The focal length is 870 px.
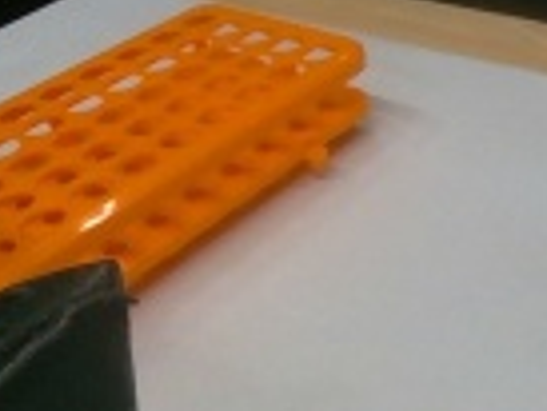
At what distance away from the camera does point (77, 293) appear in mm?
82

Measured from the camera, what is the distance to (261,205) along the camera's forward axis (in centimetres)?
42.3

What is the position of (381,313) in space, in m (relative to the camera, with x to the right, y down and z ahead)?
(0.043, 0.043, 0.343)

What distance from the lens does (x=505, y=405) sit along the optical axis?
0.290m

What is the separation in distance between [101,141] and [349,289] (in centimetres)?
12.8

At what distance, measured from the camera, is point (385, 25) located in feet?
1.970

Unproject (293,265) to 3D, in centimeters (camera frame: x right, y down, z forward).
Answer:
(1.0, 2.6, 38.0)

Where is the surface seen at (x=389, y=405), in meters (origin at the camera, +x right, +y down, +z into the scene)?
(0.041, 0.071, 0.303)

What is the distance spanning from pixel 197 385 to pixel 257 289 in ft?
0.176

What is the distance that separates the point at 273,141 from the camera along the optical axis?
0.424m

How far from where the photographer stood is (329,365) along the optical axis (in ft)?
1.071

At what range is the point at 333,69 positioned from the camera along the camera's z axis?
0.423 m

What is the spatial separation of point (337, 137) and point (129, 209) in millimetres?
135

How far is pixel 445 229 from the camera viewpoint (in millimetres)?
377

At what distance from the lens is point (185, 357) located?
0.349 meters

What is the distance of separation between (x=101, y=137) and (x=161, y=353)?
105 mm

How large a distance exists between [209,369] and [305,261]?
68 millimetres

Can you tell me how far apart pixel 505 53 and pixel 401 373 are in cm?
29.1
